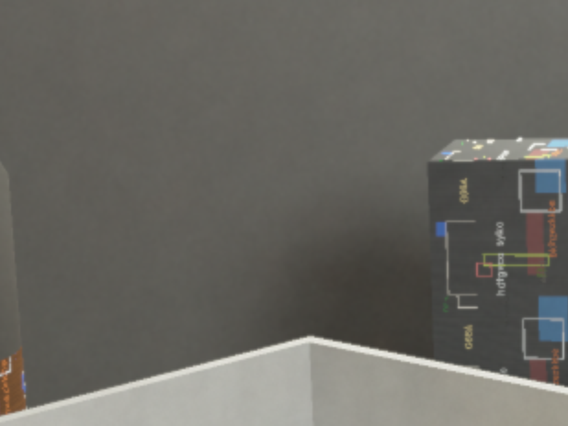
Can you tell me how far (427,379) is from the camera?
78.4 centimetres

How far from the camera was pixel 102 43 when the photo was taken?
1106 millimetres

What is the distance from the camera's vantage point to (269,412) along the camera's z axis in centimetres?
81.9

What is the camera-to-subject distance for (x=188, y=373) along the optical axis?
788 millimetres
